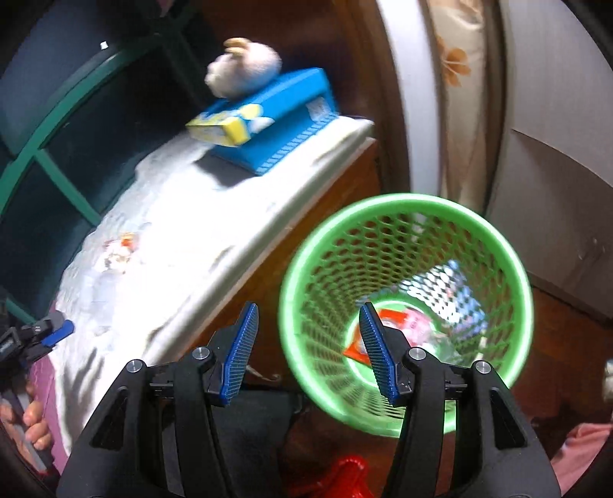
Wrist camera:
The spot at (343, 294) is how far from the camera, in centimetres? 36.2 cm or so.
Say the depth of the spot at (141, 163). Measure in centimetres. Depth: 64.5 cm.
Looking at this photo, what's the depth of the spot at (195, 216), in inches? The spot at (195, 216) sits about 11.8 in away.
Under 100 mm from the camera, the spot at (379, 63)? no
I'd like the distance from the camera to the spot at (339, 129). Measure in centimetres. I'd say 29.3 cm.
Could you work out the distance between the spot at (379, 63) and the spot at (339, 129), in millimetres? About 120 mm.
